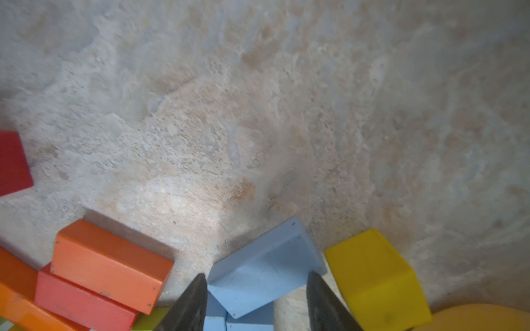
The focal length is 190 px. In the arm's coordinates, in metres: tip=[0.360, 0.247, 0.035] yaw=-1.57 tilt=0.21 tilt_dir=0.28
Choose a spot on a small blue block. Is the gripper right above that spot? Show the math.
Small blue block: pixel (265, 270)
Where the gripper would land: (259, 274)
Gap right in the image ~ 0.003 m
Gap up in the image ~ 0.002 m
Image right, in the arm's axes = (cos(yaw), sin(yaw)) = (cos(-1.57), sin(-1.57)) = (0.001, -1.000)
Image up, in the arm's axes = (-sin(yaw), cos(yaw)) = (1.000, 0.001)
Move = gap right * image right + gap up * image up = 0.003 * (0.001, -1.000) + 0.002 * (1.000, 0.001) = (0.002, -0.003) m
New position = tip + move = (0.360, 0.247) + (0.002, -0.003) = (0.362, 0.244) m
Distance to move = sqrt(0.002**2 + (-0.003)**2) = 0.004 m
Lined up (within 0.02 m)? 0.004 < 0.02, so yes
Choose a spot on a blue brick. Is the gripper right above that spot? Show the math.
Blue brick: pixel (216, 313)
Where the gripper would land: (259, 274)
Gap right in the image ~ -0.027 m
Gap up in the image ~ -0.034 m
Image right, in the arm's axes = (cos(yaw), sin(yaw)) = (cos(-1.57), sin(-1.57)) = (0.001, -1.000)
Image up, in the arm's axes = (-sin(yaw), cos(yaw)) = (1.000, 0.001)
Move = gap right * image right + gap up * image up = -0.027 * (0.001, -1.000) + (-0.034) * (1.000, 0.001) = (-0.034, 0.027) m
New position = tip + move = (0.360, 0.247) + (-0.034, 0.027) = (0.326, 0.274) m
Distance to move = sqrt((-0.034)**2 + 0.027**2) = 0.043 m
Lined up (within 0.02 m)? 0.043 >= 0.02, so no
